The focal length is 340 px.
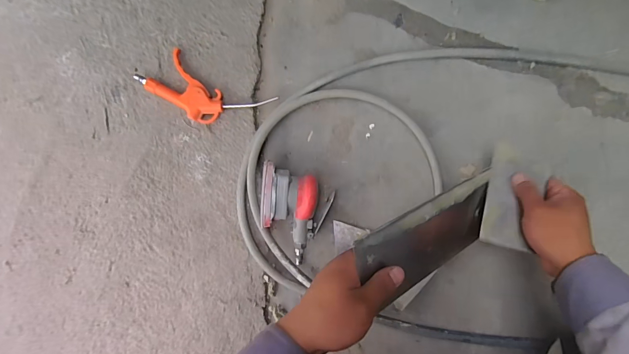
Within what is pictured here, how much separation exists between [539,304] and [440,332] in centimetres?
15.0

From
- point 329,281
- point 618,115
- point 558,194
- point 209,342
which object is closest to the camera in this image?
point 329,281

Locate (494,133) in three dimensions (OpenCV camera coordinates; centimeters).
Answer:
(28.4, -6.9, 53.3)

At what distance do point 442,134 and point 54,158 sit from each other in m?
0.696

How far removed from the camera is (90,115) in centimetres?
61.7

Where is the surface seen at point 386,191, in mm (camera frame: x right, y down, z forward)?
(119, 23, 555)

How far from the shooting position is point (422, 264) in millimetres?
396

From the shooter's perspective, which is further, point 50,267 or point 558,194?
point 50,267

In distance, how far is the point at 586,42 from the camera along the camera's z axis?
1.679ft

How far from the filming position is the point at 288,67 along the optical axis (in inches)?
23.23

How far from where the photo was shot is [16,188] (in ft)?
2.083

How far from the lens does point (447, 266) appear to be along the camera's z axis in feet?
1.738

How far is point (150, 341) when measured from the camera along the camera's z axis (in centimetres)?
60.2

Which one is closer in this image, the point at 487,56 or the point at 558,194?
the point at 558,194

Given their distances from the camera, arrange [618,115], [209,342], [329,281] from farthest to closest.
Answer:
[209,342] → [618,115] → [329,281]

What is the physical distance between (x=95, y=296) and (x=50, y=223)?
0.528 ft

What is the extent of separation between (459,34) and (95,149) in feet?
2.162

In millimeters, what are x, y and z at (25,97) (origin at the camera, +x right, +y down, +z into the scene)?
(-541, -149, 634)

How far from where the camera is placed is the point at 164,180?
0.602 meters

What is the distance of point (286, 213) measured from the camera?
1.708 feet

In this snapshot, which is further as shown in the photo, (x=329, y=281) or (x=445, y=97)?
(x=445, y=97)

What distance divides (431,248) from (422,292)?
0.169 m

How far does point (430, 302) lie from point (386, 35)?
43.9 centimetres
